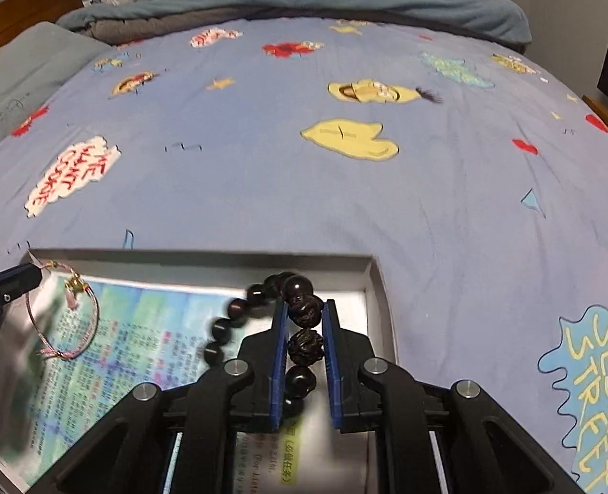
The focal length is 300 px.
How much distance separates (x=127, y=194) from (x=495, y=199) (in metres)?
0.35

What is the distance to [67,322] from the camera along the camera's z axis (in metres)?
0.17

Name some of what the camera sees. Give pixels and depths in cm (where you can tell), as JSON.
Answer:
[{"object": "black bead bracelet", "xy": [304, 347]}, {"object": "shallow grey box", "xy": [210, 258], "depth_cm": 16.6}]

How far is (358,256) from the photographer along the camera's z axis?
154 millimetres

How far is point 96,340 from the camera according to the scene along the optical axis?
16.2cm

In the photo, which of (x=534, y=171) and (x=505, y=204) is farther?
(x=534, y=171)

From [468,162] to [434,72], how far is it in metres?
0.29

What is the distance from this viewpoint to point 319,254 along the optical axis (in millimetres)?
157

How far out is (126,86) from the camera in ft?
1.55

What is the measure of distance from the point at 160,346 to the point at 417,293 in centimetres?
16.3

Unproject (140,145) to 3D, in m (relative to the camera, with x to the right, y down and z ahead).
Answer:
(-0.203, -0.124, 0.312)

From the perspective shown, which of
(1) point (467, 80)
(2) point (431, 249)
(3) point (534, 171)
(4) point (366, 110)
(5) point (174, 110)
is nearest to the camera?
(2) point (431, 249)

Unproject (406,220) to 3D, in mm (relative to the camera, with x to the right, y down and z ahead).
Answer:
(77, -19, 213)

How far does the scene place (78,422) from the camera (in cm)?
12.4

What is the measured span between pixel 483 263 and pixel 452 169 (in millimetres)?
109

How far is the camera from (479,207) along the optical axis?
0.717 ft

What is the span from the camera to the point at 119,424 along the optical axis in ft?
0.17

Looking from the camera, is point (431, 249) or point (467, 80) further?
point (467, 80)
